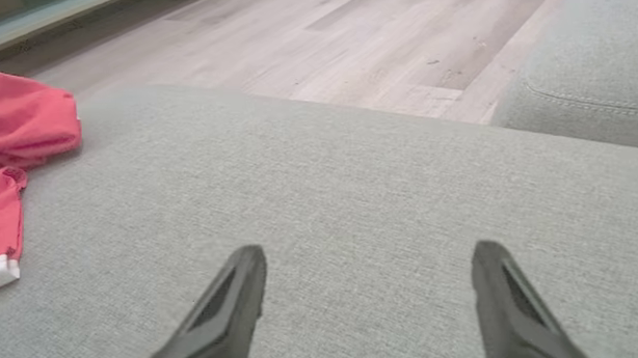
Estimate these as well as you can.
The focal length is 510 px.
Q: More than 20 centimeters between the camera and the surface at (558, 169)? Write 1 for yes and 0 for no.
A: 1
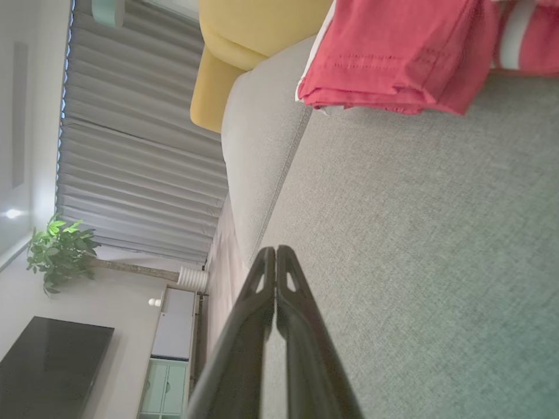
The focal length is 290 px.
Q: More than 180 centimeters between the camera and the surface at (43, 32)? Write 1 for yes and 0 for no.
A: 1
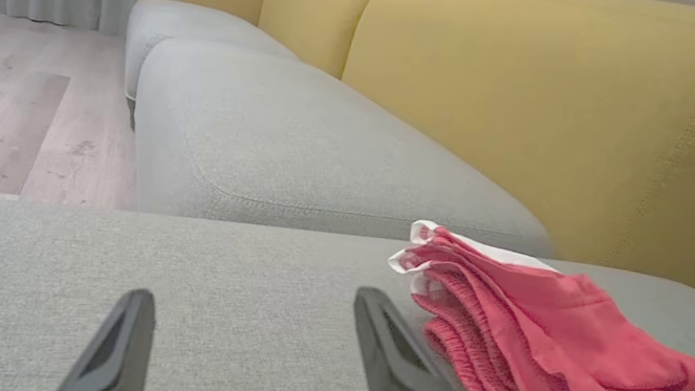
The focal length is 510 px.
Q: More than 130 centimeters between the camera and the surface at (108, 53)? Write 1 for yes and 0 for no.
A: 1
